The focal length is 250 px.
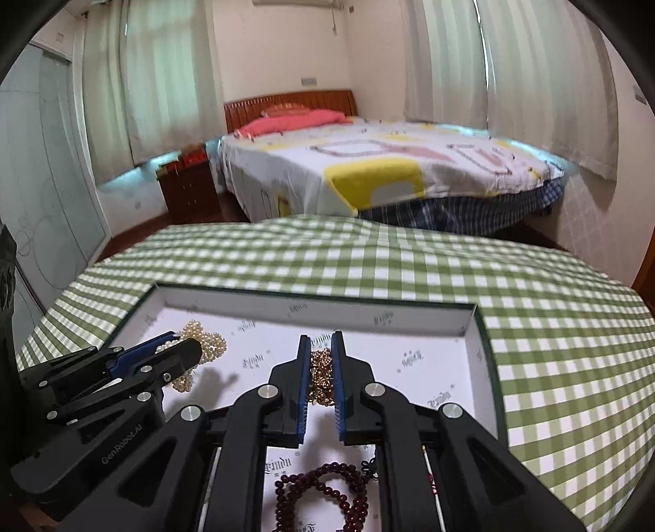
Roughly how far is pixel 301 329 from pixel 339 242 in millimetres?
139

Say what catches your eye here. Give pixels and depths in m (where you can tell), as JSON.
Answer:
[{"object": "pearl necklace", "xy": [207, 342]}, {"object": "gold chain", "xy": [321, 375]}, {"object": "tray", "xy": [409, 311], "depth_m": 0.191}, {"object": "dark red bead bracelet", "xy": [328, 489]}]

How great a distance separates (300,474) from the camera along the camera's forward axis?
0.111 metres

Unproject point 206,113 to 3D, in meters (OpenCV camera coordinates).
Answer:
(-0.998, -1.480, 1.695)

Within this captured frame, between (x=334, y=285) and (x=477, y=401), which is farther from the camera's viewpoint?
(x=334, y=285)

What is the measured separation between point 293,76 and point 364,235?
255.1 centimetres

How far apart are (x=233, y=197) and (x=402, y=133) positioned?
1720 millimetres

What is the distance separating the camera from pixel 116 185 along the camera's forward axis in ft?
5.455

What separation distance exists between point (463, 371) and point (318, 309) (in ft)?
0.433

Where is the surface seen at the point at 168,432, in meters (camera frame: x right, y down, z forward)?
(-0.045, 0.045, 0.054)

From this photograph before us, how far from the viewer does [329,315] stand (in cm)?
21.1

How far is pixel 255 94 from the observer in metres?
1.873

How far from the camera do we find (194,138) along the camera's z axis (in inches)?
70.35

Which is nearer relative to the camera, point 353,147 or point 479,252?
point 479,252

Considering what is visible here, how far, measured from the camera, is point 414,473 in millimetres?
43

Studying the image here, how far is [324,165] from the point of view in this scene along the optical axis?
1.456 feet

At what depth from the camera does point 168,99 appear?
1469mm

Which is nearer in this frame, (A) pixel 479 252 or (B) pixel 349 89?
(A) pixel 479 252
